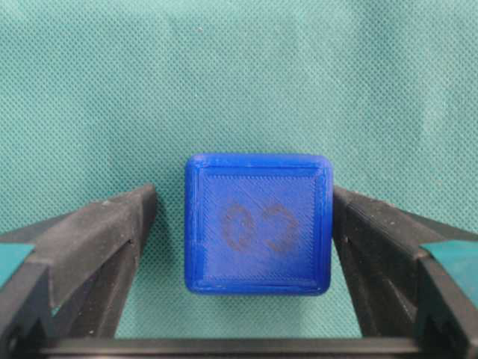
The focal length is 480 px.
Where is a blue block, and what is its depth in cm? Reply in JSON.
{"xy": [258, 235], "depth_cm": 13.8}
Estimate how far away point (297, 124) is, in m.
0.171
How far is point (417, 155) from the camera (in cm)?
17.2
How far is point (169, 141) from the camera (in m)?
0.171
